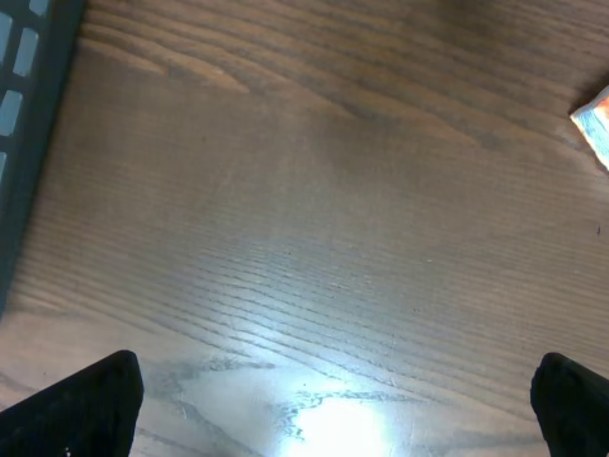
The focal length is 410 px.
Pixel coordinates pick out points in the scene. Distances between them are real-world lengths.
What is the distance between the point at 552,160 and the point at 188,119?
25.4cm

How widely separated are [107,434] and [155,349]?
9.32 inches

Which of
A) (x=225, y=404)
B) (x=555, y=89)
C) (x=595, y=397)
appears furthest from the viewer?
(x=225, y=404)

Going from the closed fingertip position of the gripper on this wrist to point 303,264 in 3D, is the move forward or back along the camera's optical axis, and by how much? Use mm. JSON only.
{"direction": "forward", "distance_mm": 198}

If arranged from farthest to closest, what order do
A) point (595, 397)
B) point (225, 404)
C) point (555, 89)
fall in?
point (225, 404) > point (555, 89) > point (595, 397)

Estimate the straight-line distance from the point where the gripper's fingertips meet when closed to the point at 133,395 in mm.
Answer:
45

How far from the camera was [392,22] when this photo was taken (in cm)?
27.5

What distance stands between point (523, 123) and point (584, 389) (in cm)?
24.4

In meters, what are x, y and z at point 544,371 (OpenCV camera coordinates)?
(0.053, 0.031, 0.086)

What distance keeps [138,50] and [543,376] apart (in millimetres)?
309

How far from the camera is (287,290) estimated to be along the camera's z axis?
0.296 metres

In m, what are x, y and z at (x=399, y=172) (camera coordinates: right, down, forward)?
(0.066, -0.039, 0.282)

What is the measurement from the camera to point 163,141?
29.7 centimetres

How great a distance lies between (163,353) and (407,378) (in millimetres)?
179

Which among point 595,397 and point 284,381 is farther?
point 284,381

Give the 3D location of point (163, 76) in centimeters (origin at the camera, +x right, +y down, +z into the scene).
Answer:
(-9.8, -10.6, 29.3)

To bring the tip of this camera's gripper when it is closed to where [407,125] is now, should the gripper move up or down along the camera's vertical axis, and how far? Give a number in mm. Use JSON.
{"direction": "up", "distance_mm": 105}

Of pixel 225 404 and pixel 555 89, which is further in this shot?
pixel 225 404

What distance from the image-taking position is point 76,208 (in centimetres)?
30.7

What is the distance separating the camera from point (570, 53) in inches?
10.42

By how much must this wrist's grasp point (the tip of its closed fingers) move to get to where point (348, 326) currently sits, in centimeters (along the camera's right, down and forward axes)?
(2.6, 3.6, 19.9)

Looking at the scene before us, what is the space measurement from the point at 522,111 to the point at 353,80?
0.117m

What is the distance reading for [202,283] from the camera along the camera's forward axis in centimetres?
30.2

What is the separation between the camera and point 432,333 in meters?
0.288

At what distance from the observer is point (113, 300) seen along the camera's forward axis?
30.9 cm

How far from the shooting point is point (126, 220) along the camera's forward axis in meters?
0.304
